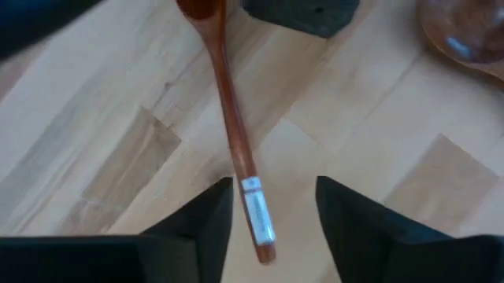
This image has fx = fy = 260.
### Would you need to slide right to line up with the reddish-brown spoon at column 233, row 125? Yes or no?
no

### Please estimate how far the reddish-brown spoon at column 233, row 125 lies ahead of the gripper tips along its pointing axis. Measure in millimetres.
69

